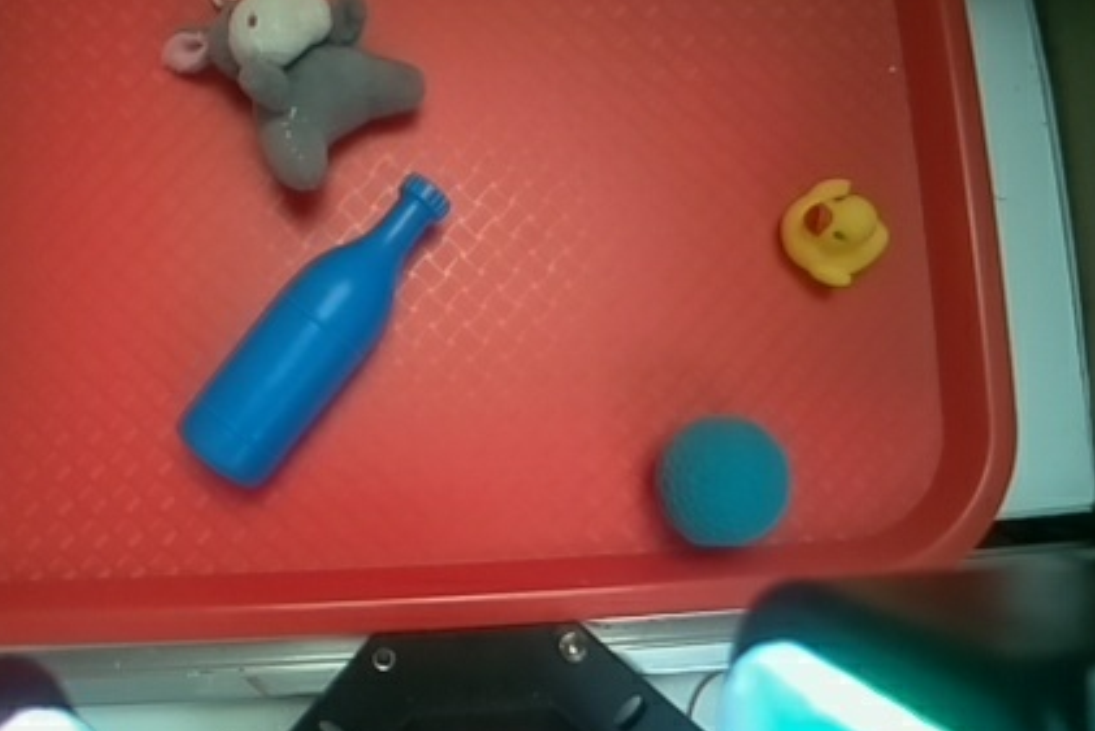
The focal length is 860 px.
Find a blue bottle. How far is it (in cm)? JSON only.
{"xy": [318, 329], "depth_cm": 25.8}
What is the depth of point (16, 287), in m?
0.282
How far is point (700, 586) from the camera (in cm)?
26.5
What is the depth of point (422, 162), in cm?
28.7
